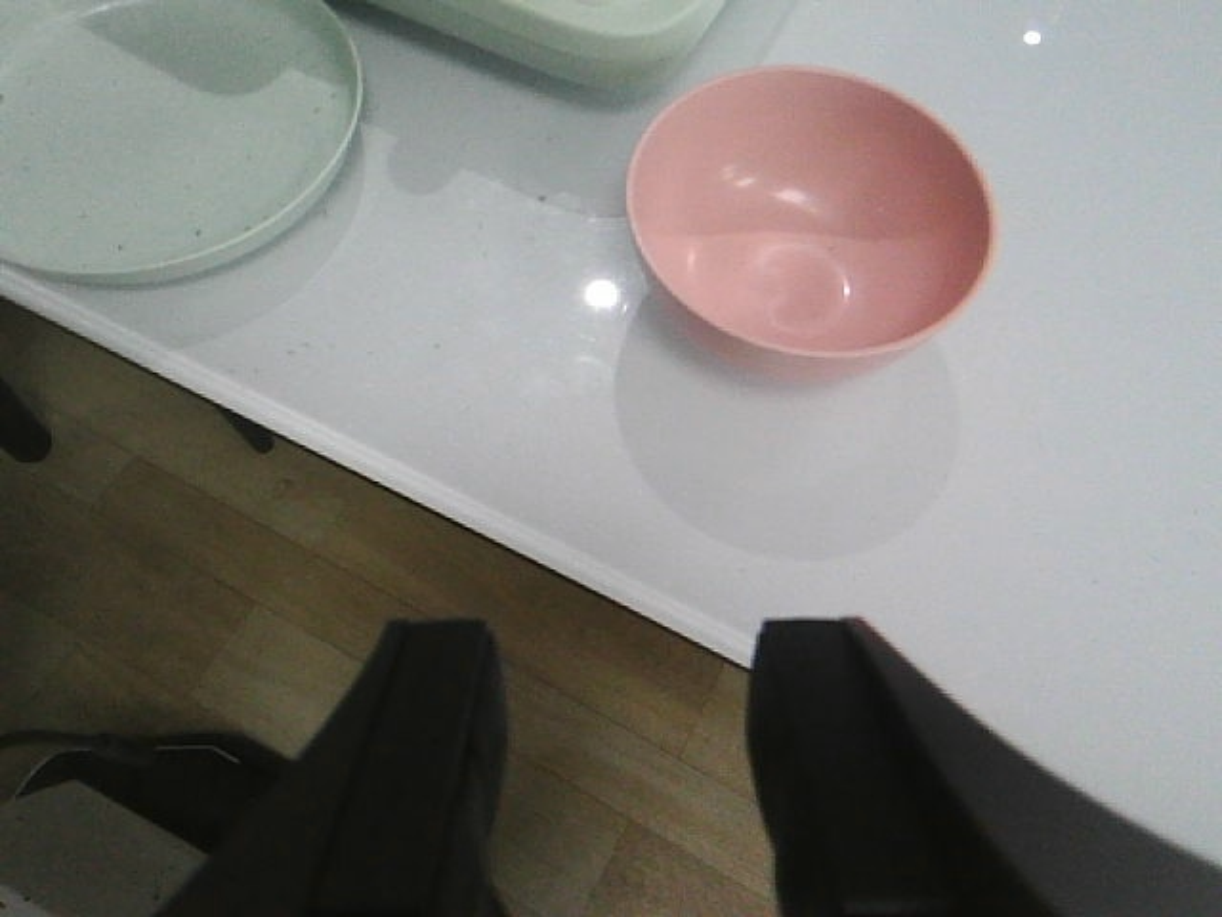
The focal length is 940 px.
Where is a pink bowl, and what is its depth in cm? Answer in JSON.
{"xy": [808, 211], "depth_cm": 40.2}
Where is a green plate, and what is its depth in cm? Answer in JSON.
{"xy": [176, 128], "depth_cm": 41.5}
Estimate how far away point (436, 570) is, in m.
1.141
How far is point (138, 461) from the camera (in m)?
1.189
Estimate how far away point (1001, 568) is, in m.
0.349
